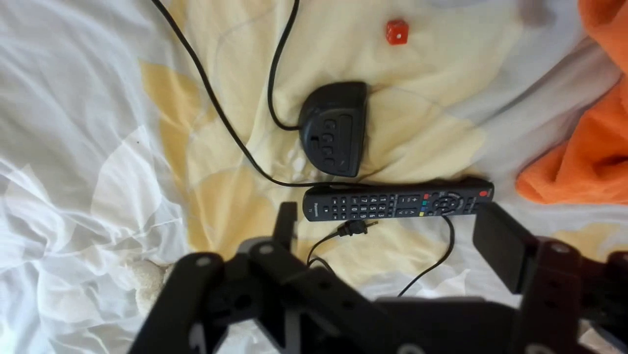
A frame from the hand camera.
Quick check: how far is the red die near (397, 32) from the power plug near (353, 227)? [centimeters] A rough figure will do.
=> 24 cm
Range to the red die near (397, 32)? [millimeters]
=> 307 mm
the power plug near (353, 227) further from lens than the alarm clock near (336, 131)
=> yes
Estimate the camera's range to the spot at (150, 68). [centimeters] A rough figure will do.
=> 36 cm
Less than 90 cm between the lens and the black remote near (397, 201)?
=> yes
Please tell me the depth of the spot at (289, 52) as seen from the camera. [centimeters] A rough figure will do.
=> 34 cm
